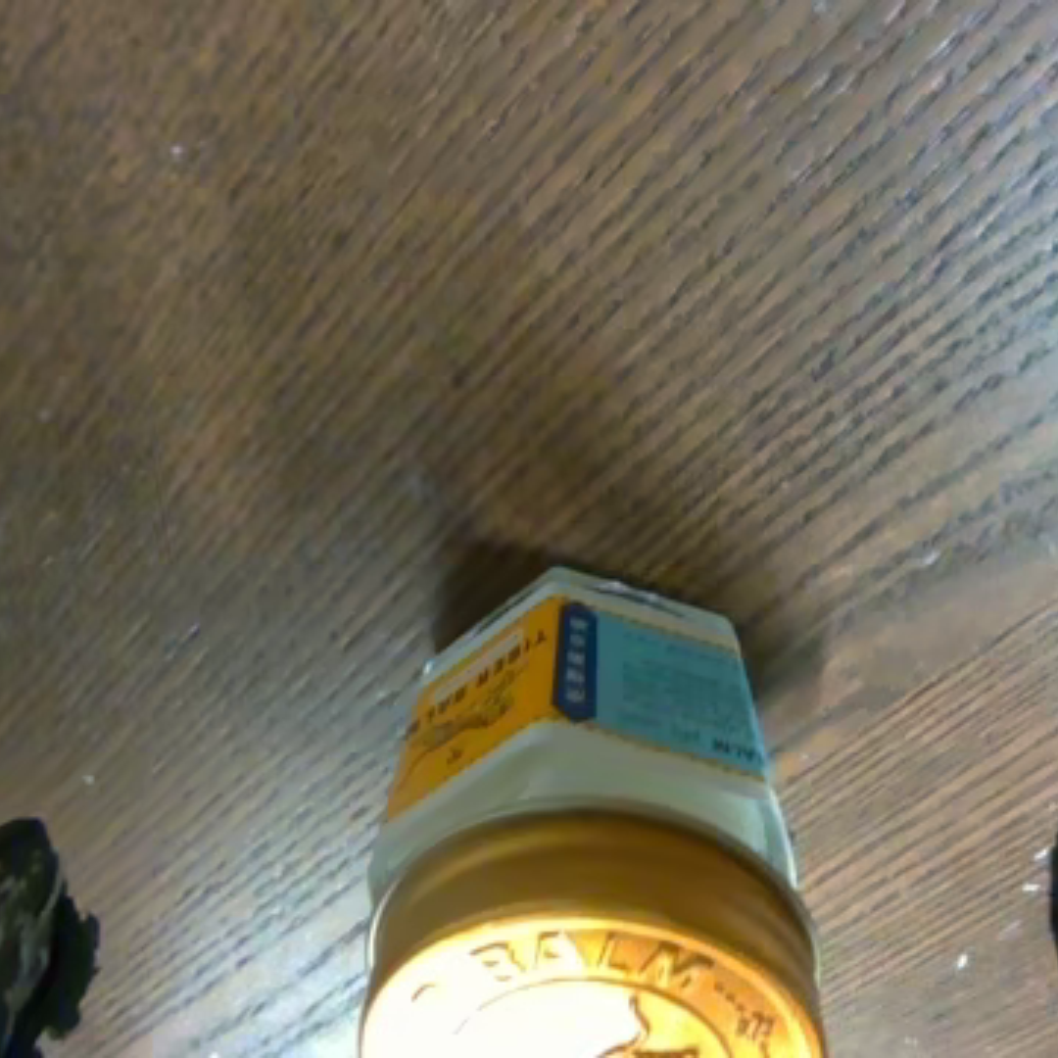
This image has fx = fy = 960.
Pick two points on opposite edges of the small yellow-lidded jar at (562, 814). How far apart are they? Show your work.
Actual size ≈ 3.6 cm
Edge pixels: (389, 814), (780, 814)
Size in pixels = 780 − 389 = 391 px
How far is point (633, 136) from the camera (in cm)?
9.3
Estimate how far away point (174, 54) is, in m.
0.09
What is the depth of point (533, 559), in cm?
11.5
